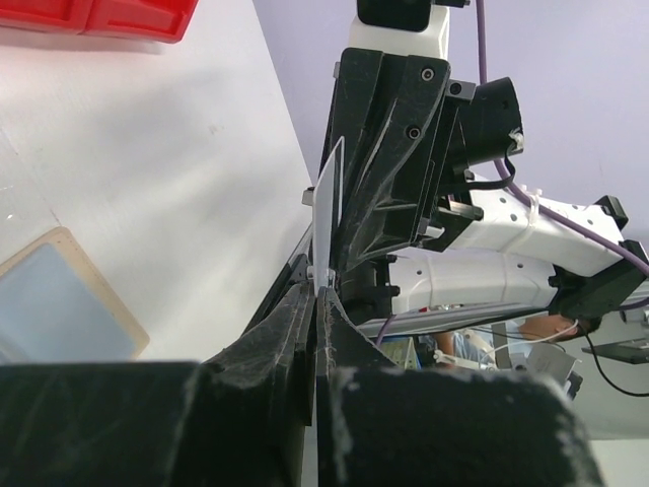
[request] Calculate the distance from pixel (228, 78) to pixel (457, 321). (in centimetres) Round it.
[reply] 59
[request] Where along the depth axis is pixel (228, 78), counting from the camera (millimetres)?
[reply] 512
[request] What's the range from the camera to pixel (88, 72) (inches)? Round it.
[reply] 12
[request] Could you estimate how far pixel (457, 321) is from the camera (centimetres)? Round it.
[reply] 77
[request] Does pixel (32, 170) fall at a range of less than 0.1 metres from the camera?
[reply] nope
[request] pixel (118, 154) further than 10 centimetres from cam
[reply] yep
